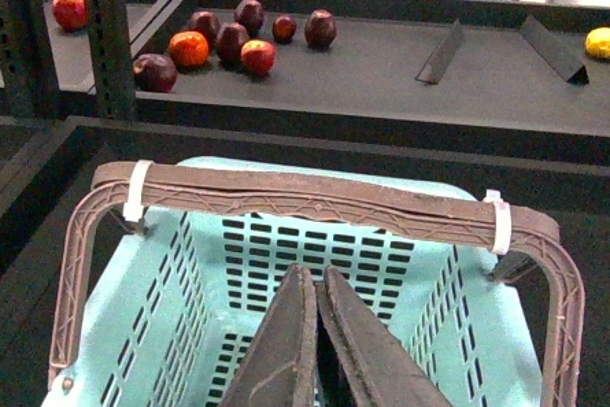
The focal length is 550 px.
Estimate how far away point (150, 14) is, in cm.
131.3
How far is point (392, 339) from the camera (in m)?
0.076
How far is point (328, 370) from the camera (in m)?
0.082
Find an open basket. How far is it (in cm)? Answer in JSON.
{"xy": [140, 366], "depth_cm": 41.2}
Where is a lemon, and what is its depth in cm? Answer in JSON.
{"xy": [603, 41], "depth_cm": 126.2}
